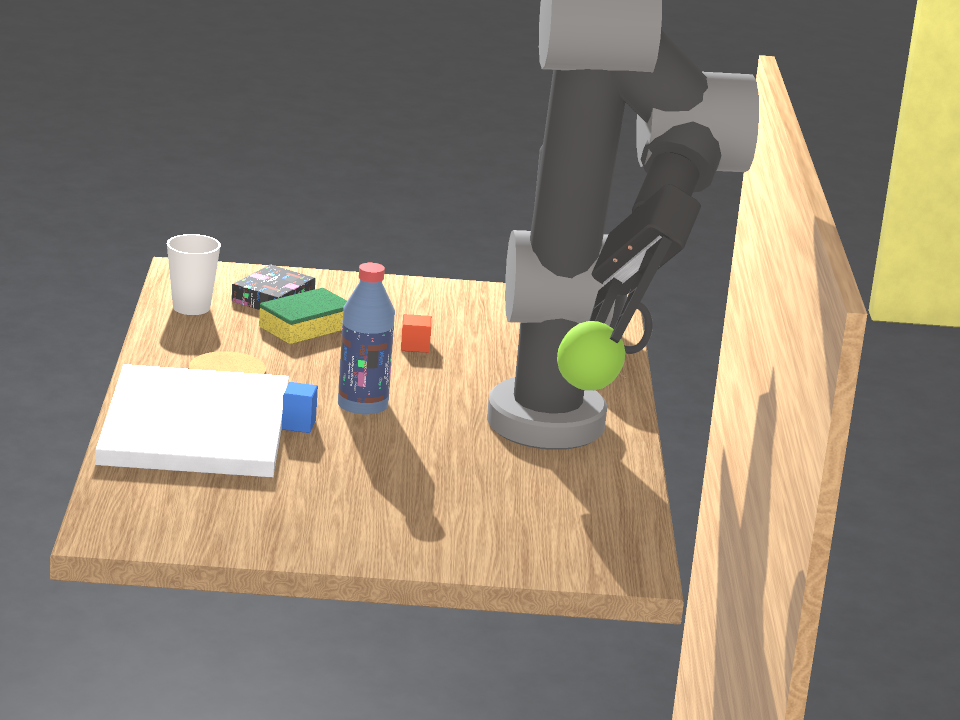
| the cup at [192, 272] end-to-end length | 0.11 m |
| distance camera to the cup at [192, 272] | 3.09 m |
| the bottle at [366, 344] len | 0.18 m |
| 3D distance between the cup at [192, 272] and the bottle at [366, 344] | 0.34 m |
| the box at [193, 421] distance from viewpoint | 2.79 m |
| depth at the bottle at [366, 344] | 2.85 m |
